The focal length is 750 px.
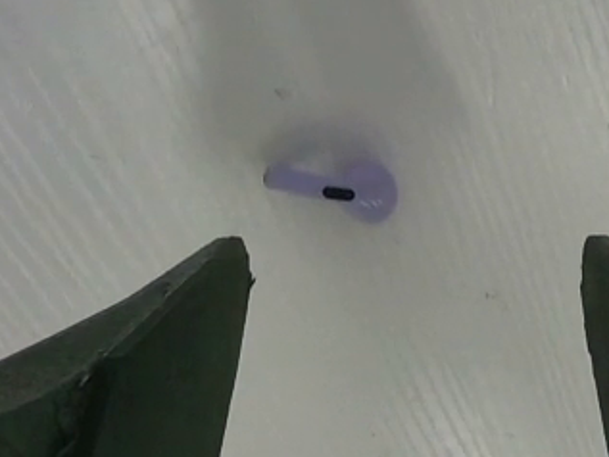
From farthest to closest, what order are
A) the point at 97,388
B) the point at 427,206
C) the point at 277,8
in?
the point at 427,206
the point at 277,8
the point at 97,388

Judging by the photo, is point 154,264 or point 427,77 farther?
point 154,264

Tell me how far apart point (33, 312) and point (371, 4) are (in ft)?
0.40

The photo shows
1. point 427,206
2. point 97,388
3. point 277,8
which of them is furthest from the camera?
point 427,206

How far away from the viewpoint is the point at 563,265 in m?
0.20

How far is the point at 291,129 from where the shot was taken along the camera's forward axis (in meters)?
0.18

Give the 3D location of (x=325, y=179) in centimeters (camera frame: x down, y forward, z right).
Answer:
(-1.2, 18.8, 0.6)

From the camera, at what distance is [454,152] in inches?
7.33

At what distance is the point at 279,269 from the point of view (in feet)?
0.67

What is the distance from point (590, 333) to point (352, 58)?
0.08 meters

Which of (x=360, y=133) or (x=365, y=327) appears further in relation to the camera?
(x=365, y=327)

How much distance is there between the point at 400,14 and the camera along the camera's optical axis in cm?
17.0

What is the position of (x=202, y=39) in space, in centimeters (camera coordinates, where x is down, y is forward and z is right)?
(-4.4, 17.5, -2.3)

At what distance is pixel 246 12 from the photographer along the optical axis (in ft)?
0.56

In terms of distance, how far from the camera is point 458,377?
0.726 feet

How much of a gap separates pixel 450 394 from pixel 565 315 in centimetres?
4.2

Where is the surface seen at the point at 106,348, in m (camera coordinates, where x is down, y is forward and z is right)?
(0.014, 0.096, -0.023)

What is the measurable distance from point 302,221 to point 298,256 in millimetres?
11

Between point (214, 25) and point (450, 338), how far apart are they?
10.8 centimetres

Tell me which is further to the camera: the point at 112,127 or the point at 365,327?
the point at 365,327

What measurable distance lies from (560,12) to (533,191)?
0.05 metres

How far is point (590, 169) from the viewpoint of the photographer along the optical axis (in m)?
0.19

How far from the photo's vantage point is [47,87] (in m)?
0.18
